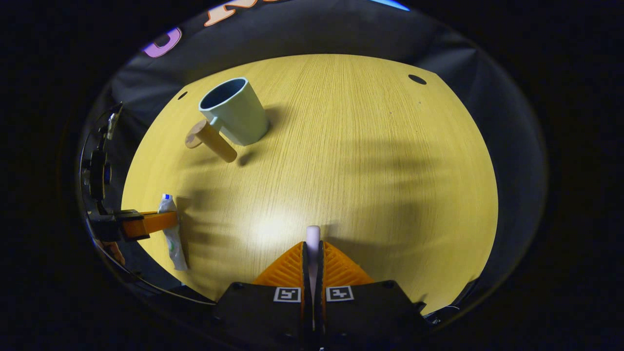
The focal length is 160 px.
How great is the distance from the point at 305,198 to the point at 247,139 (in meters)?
0.134

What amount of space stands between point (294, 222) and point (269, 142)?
0.452 ft

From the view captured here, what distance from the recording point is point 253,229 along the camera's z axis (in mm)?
182

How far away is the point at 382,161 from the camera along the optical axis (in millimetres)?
199

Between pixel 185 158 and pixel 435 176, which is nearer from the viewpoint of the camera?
pixel 435 176

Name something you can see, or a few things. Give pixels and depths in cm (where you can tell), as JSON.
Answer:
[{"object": "tube", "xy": [171, 234]}, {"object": "thin pale toothbrush", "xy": [312, 236], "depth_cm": 12.7}, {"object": "cup", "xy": [234, 111], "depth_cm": 15.6}]

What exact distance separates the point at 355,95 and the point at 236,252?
0.359 metres

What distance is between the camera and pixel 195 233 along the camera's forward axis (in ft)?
0.604

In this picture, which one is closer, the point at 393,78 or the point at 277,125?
the point at 277,125

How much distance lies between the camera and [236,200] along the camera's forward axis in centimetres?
19.8

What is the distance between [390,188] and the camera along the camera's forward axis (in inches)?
7.27

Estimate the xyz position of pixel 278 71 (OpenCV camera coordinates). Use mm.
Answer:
(-94, -336, 322)

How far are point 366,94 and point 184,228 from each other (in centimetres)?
44.1

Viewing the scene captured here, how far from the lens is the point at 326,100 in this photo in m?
0.251

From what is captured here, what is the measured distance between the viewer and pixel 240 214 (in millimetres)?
190

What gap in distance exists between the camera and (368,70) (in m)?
0.293

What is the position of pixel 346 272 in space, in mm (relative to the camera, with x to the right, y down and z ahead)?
(21, 67, 81)

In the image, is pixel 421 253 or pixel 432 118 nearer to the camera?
pixel 421 253
